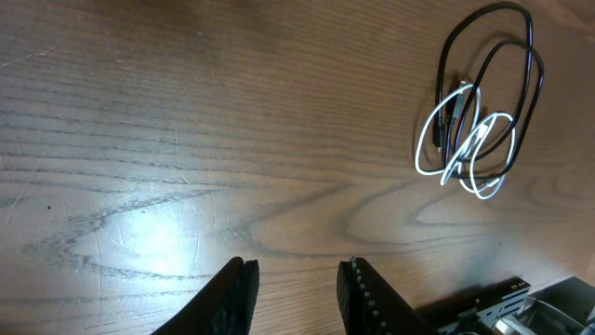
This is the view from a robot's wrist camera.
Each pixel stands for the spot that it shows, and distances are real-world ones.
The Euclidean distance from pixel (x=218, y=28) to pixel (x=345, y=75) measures 9.7 centimeters.
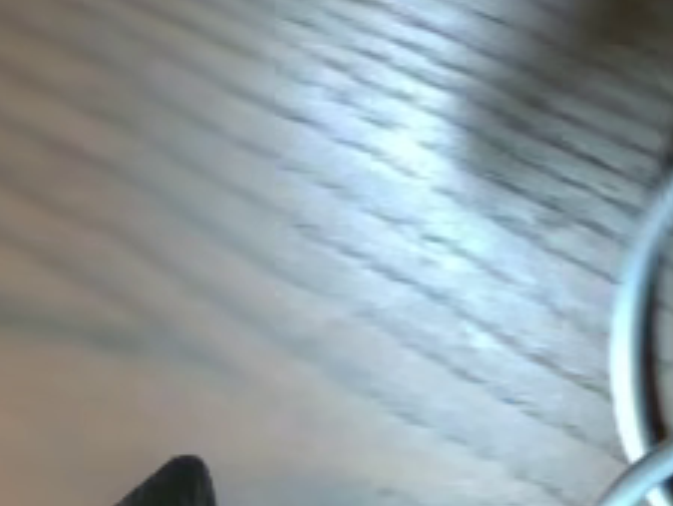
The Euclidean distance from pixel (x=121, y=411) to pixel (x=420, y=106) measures 8.2 centimeters.
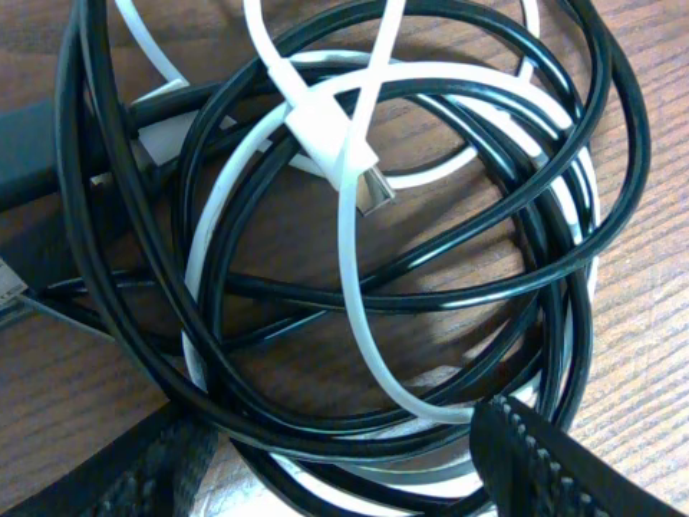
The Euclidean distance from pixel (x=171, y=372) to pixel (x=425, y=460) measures 6.2 centimeters.
